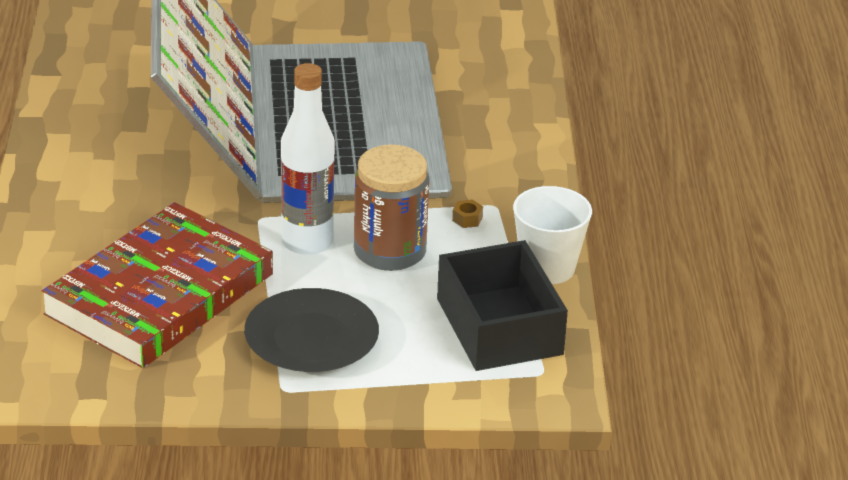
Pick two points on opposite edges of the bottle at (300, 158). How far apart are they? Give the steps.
True size ≈ 5.8 cm
Opposite edges: (281, 158), (333, 158)
Size in the image = 333 - 281 = 52 px
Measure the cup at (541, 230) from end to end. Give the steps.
True size ≈ 7.9 cm
Opposite edges: (515, 223), (582, 242)
Size in the image = √((582 - 515)² + (242 - 223)²) = 70 px
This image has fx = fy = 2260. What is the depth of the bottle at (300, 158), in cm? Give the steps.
Depth = focal length · true size / size in the image = 2260 · 5.8 / 52 = 252.1 cm
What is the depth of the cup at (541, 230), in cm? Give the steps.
Depth = focal length · true size / size in the image = 2260 · 7.9 / 70 = 255.1 cm
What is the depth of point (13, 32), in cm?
412.3
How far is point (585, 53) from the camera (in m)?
4.129
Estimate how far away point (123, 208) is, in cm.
266.5
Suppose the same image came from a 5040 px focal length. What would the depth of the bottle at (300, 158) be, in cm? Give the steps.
Depth = focal length · true size / size in the image = 5040 · 5.8 / 52 = 562.2 cm
